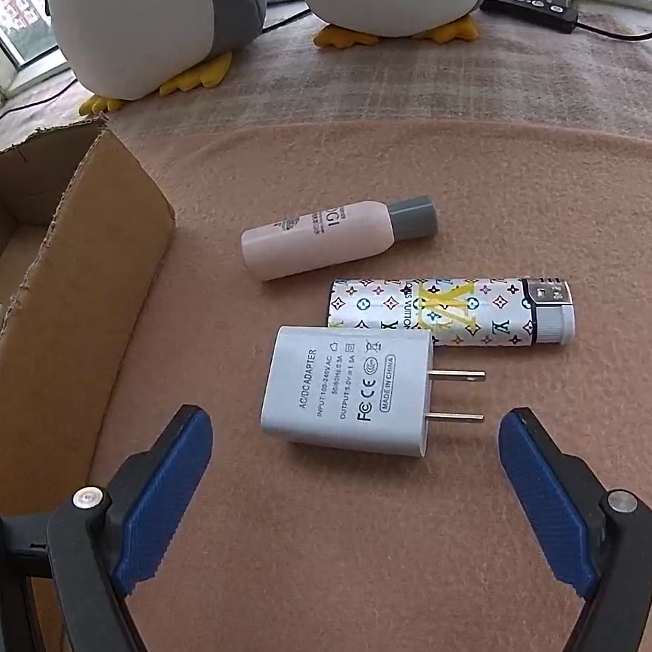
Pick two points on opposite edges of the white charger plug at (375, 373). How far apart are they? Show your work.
Physical size ~ 3.5 cm
Endpoints: (368, 451), (380, 329)
Size in the image = sqrt((380 - 368)**2 + (451 - 329)**2) = 123 px
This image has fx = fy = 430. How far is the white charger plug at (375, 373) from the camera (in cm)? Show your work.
Depth = focal length * physical size / size in the image = 430 * 3.5 / 123 = 12.2 cm
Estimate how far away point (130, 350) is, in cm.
16.5
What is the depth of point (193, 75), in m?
0.256
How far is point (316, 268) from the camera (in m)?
0.164
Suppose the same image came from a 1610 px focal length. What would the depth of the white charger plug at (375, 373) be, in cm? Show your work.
Depth = focal length * physical size / size in the image = 1610 * 3.5 / 123 = 45.8 cm
